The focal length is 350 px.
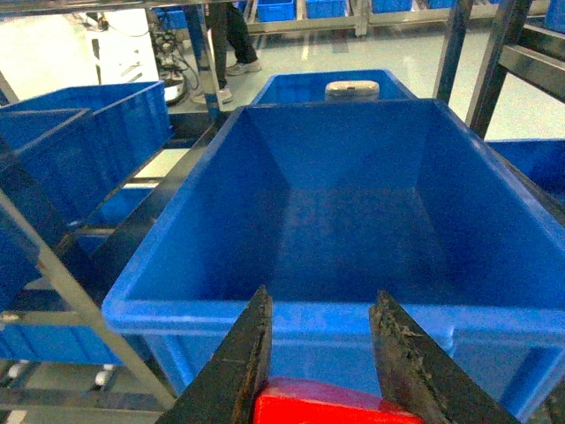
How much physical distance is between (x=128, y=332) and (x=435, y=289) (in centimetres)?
38.2

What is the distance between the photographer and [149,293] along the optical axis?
28.7 centimetres

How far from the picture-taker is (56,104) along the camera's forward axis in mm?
1039

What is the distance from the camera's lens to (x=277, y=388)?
7.9 cm

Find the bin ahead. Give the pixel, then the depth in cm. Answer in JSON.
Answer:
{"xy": [353, 222], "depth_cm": 60.8}

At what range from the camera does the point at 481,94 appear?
3.007 ft

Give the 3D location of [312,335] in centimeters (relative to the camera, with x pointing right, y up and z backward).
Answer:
(1.7, -7.3, -22.2)

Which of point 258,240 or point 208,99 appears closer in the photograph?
point 258,240

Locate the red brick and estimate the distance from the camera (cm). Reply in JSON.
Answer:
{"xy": [322, 405], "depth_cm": 7.1}

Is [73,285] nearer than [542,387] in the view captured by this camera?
No

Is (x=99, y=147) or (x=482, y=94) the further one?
(x=482, y=94)

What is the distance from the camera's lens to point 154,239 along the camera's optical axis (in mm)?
310

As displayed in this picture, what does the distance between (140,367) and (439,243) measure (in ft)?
1.69

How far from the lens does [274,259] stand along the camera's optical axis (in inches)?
21.44

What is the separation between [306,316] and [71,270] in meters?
0.33

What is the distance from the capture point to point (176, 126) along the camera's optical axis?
1.09 metres

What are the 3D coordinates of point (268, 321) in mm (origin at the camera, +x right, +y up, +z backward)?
(-4, -25, -87)

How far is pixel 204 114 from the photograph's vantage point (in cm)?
106.8

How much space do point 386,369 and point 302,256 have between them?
46.2 cm
